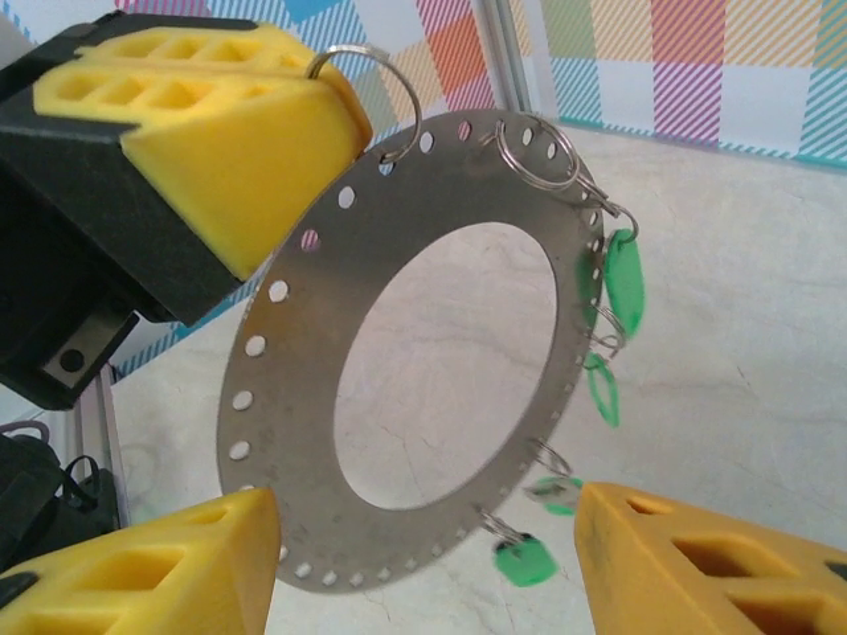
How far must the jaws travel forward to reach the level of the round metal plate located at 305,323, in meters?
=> 0.039
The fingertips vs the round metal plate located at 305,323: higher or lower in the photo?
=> Lower.
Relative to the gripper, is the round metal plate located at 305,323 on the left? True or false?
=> True.
